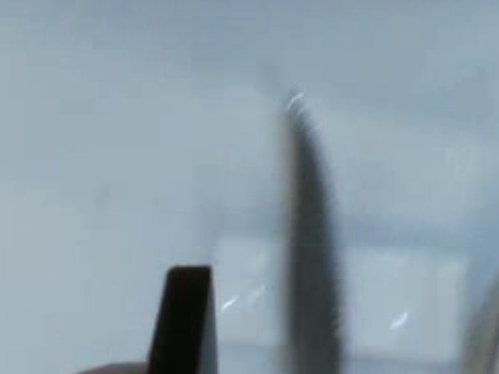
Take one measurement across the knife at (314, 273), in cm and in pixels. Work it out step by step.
True size ≈ 1.5 cm
Opposite edges: (285, 273), (339, 273)
Size in pixels = 339 - 285 = 54 px
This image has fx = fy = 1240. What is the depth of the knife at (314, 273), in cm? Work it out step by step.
Distance from the camera = focal length * true size / size in pixels = 1240 * 1.5 / 54 = 34.4 cm
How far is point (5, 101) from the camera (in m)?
0.399
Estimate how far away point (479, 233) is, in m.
0.363
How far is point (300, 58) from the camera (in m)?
0.384
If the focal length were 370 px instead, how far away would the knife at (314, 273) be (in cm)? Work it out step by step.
Distance from the camera = focal length * true size / size in pixels = 370 * 1.5 / 54 = 10.3 cm
